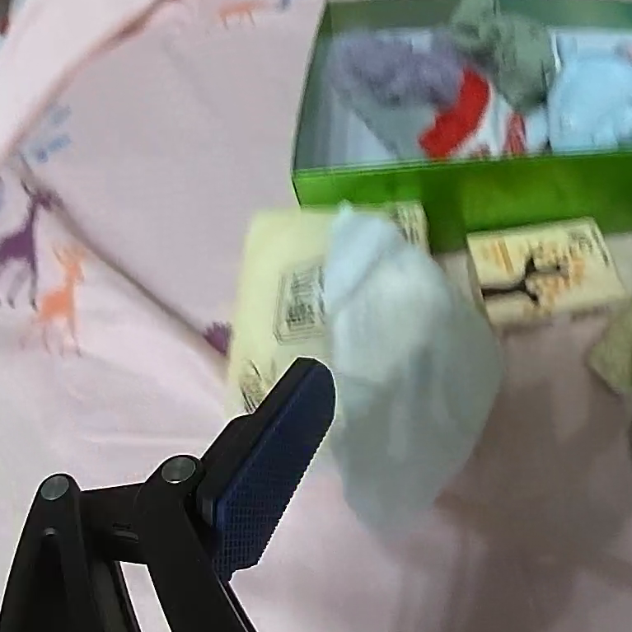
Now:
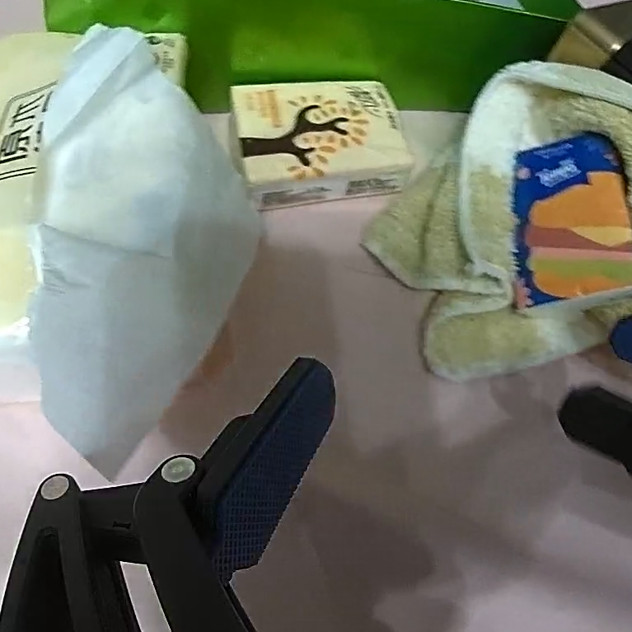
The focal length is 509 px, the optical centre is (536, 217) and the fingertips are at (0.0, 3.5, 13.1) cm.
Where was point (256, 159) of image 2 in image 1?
[495, 303]
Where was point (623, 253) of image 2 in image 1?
out of view
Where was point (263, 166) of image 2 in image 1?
[502, 309]
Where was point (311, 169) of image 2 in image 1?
[541, 308]
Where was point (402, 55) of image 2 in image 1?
[609, 192]
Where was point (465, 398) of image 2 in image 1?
out of view
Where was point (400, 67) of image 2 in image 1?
[609, 200]
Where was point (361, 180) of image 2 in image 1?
[582, 311]
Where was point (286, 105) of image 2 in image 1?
[515, 253]
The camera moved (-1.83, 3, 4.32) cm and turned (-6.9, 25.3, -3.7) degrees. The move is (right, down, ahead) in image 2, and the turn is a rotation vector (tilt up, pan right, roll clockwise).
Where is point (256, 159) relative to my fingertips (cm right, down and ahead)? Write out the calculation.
In image 1: (495, 303)
Lens distortion: too large to triangulate
Depth by eye ≈ 16.8 cm
Right of the camera ≈ -10.4 cm
Down from the camera ≈ -2.2 cm
Offset = (right, down, depth) - fingertips = (-10.4, -2.2, 16.8) - (0.0, 3.5, 13.1) = (-10.4, -5.7, 3.7) cm
Between the fingers? no
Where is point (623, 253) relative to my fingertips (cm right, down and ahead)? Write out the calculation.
In image 1: out of view, so can't triangulate
Depth by eye ≈ 19.3 cm
Right of the camera = (x - centre x) · depth / focal length = (623 - 536) · 19.3 / 509 = 3.3 cm
Down from the camera = (y - centre y) · depth / focal length = (253 - 217) · 19.3 / 509 = 1.4 cm
Offset = (right, down, depth) - fingertips = (3.3, 1.4, 19.3) - (0.0, 3.5, 13.1) = (3.3, -2.1, 6.2) cm
Between the fingers? no
